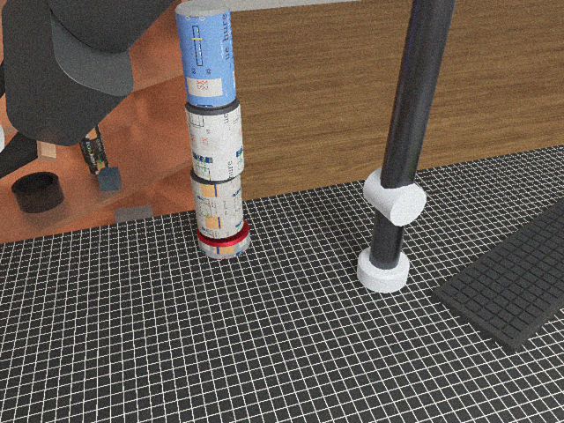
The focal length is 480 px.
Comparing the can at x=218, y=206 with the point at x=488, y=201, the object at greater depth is the point at x=488, y=201.
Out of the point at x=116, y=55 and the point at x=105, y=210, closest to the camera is the point at x=116, y=55.
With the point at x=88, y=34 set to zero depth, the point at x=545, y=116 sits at 2285 mm.
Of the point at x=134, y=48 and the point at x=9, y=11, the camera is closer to the point at x=9, y=11.
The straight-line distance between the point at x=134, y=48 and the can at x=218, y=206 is 718 mm.
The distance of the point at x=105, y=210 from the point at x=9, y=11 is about 1226 mm.
